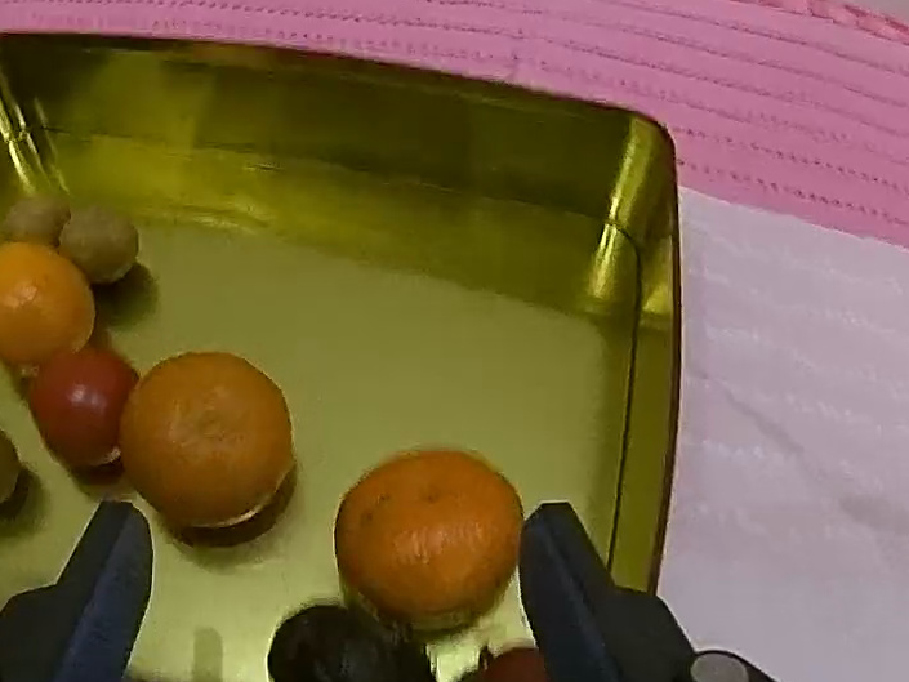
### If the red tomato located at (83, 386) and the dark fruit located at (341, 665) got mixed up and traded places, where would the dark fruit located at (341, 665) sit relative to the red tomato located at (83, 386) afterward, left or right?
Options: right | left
left

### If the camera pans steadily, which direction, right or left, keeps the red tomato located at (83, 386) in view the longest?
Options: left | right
left

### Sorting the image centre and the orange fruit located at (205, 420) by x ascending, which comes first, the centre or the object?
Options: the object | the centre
the object

